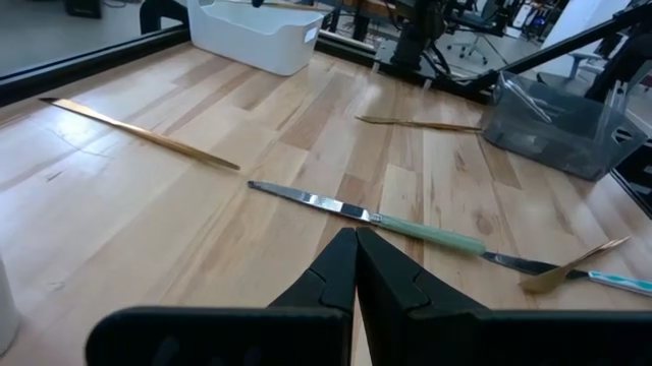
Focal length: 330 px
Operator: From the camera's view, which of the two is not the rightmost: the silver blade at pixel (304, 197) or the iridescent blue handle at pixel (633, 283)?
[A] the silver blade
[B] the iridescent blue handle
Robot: A
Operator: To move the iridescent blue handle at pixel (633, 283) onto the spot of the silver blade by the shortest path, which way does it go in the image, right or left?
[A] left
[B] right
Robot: A
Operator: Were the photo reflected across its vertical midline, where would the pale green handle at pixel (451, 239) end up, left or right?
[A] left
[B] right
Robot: A
